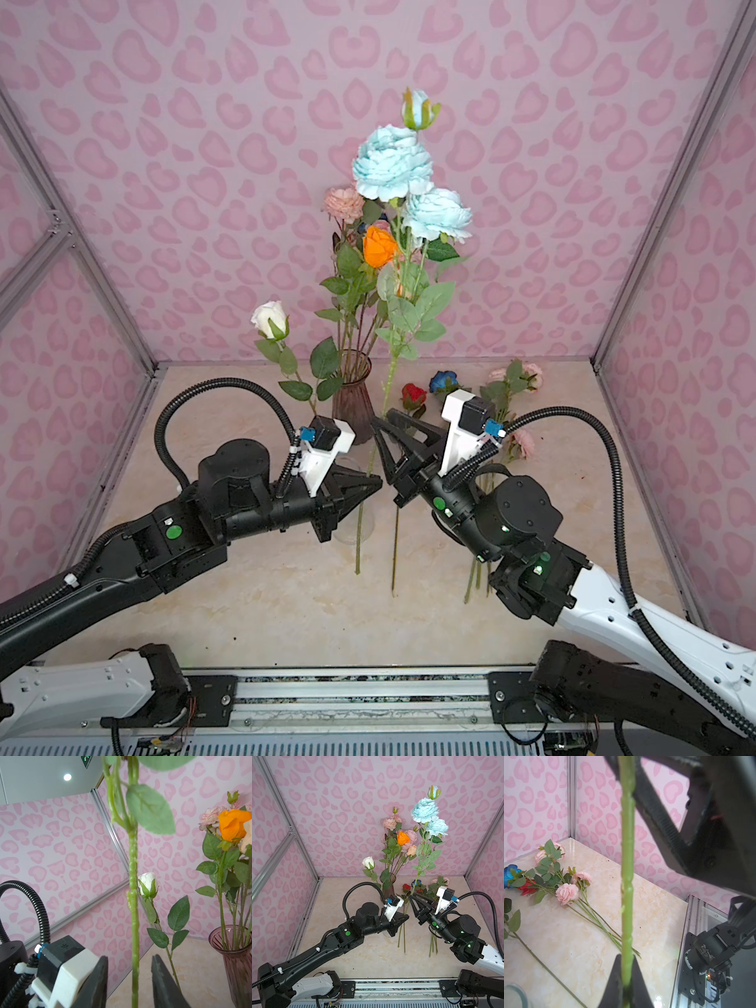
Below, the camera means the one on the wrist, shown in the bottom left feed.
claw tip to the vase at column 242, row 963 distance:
15 inches
